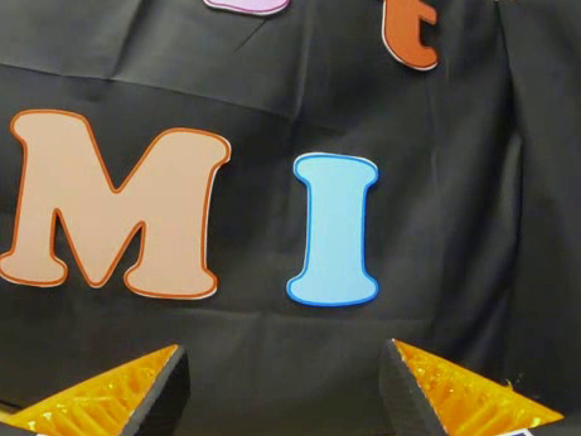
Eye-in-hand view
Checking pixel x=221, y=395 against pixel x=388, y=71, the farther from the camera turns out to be pixel x=388, y=71.
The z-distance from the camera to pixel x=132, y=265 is 58 cm.
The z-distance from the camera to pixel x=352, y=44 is 75 cm.
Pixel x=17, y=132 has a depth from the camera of 51 cm.
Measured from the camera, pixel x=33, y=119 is 51 cm away.
